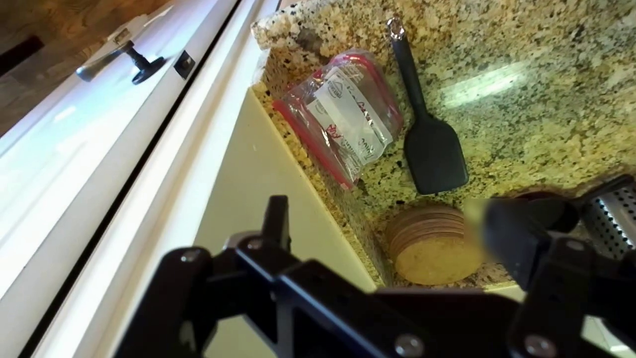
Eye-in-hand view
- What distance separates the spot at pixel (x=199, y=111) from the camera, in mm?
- 461 millimetres from the camera.
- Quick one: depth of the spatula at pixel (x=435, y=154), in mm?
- Estimated at 648 millimetres.
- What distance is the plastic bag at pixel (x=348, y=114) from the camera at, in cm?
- I'd say 52.9 centimetres.
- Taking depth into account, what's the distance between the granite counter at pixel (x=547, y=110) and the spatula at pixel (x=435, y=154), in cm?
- roughly 18.7 centimetres
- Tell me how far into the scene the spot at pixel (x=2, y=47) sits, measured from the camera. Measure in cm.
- About 162.0 centimetres from the camera.
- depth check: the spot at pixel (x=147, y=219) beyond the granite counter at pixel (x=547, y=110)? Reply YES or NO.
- NO
